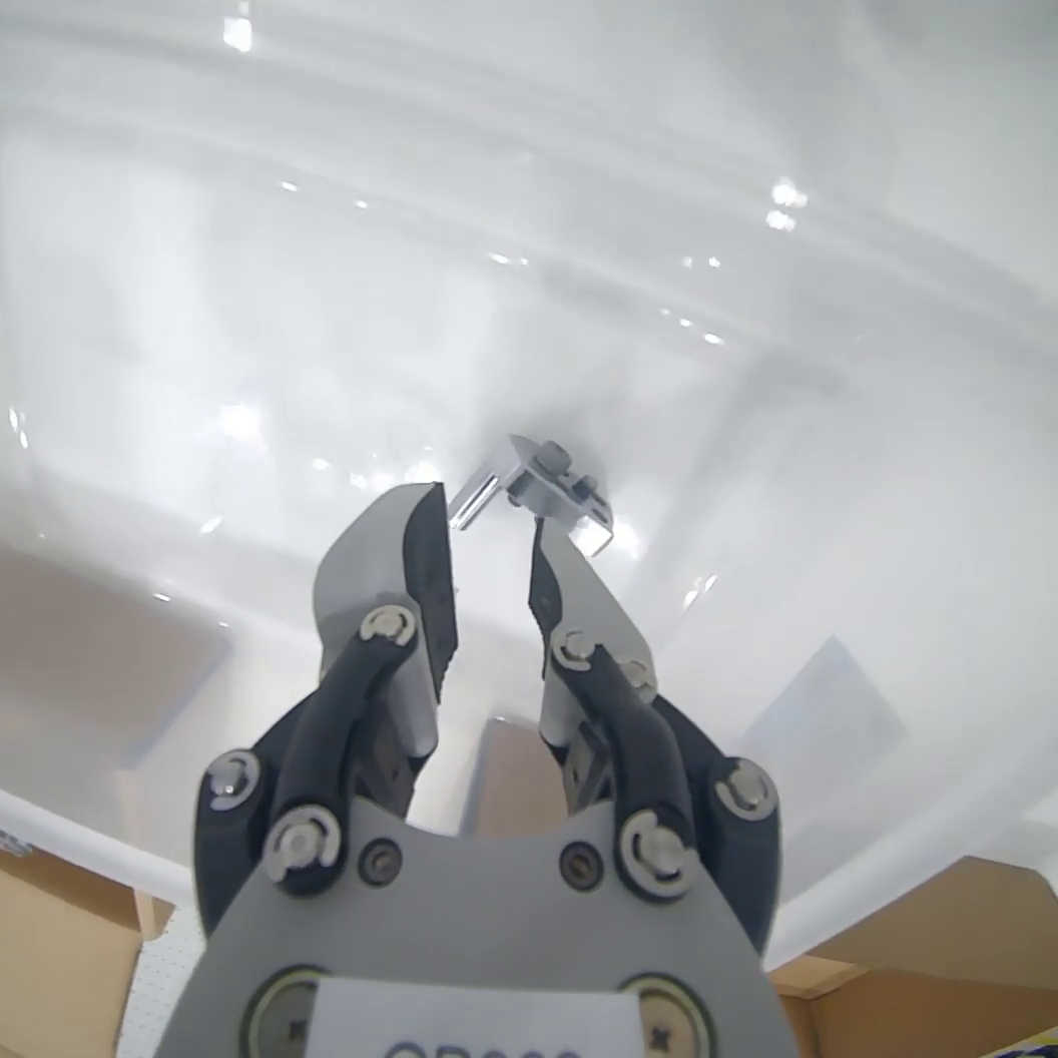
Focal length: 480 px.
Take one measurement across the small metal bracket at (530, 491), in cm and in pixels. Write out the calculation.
Physical size ~ 4.4 cm
Edge pixels: (468, 479), (609, 506)
Apparent size = sqrt((609 - 468)**2 + (506 - 479)**2) = 144 px
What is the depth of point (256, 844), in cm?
6.8
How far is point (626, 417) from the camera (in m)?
0.138
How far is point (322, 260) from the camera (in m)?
0.131
